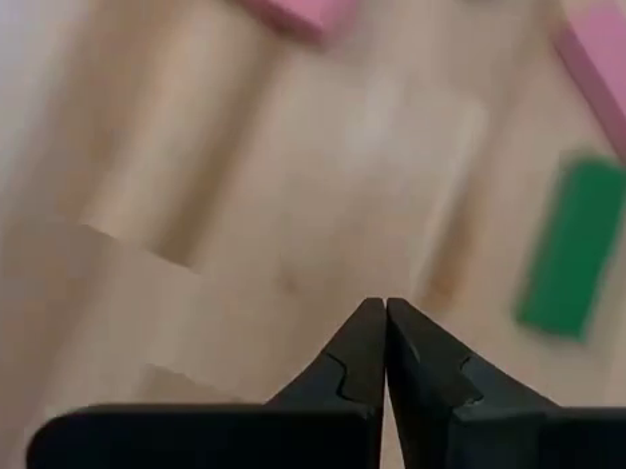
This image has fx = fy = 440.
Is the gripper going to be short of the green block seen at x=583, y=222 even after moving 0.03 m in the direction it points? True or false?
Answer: True
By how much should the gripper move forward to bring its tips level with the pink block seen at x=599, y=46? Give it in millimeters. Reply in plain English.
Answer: Along the tool axis, the pink block seen at x=599, y=46 sits beyond the tool tip by 98 mm.
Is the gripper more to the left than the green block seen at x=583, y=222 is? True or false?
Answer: True
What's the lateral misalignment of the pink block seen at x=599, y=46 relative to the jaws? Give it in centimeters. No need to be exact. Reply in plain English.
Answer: The arm's lateral step to align the jaws with the pink block seen at x=599, y=46 is 9 cm right.
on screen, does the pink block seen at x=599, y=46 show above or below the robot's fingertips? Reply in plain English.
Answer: The pink block seen at x=599, y=46 appears above the robot's fingertips in the photo.
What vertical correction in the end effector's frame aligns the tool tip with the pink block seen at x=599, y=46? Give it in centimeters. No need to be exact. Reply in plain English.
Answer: The up/down offset of the pink block seen at x=599, y=46 from the tool axis, in the gripper's frame, is 7 cm up.
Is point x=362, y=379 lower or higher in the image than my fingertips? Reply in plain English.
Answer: In the image, point x=362, y=379 appears lower than the fingertips.
